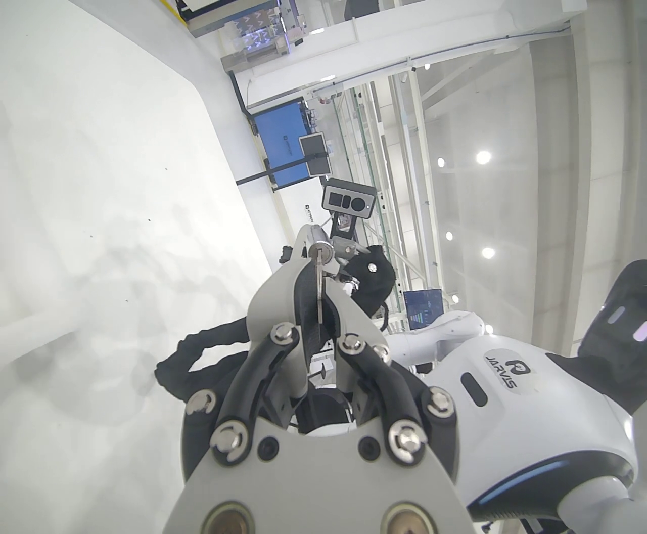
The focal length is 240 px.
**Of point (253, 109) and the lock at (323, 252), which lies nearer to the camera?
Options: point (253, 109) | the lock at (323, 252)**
the lock at (323, 252)

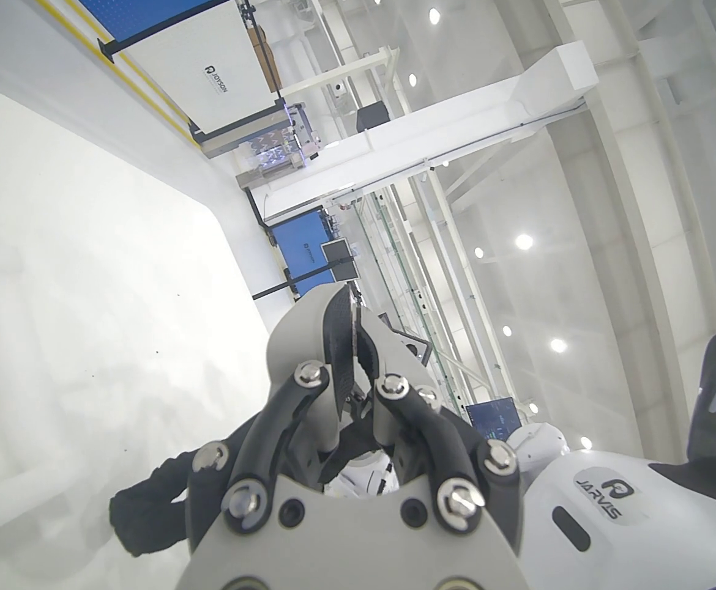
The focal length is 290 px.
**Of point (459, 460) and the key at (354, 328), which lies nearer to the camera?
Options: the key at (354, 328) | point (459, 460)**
point (459, 460)

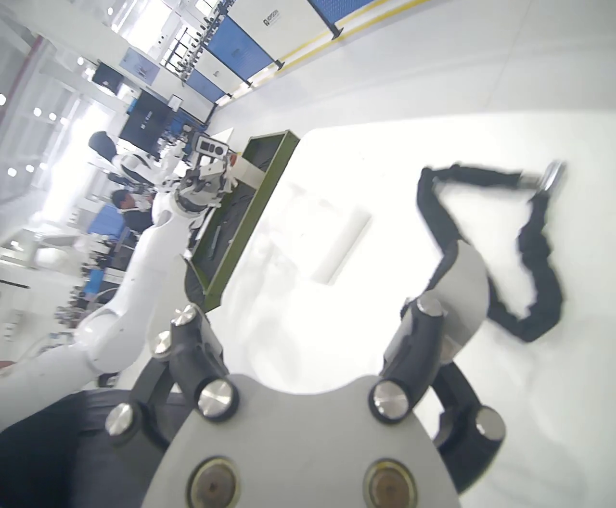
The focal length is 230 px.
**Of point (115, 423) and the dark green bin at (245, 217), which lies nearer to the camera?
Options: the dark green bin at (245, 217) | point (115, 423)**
point (115, 423)

